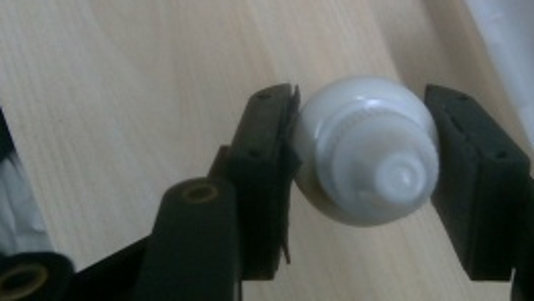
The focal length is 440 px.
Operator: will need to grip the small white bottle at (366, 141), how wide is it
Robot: I'd put it at 27 millimeters.
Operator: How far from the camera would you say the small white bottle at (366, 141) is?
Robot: 78 millimeters or so.
